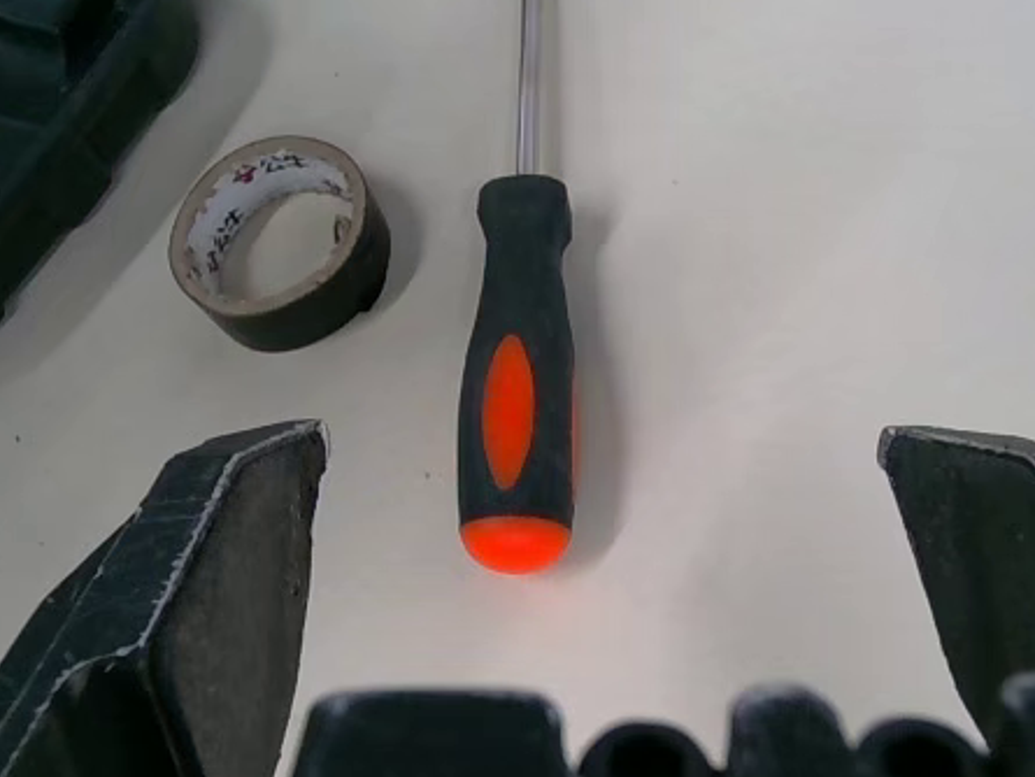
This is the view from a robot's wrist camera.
Question: If this picture were rotated 180 degrees, would the orange tester screwdriver near <519, 361> end up to the right or left of the small tape roll near <266, 173>?
a: left b: right
Answer: a

Question: Does dragging the small tape roll near <266, 173> rightward take it away from the middle of the image?
a: no b: yes
Answer: a

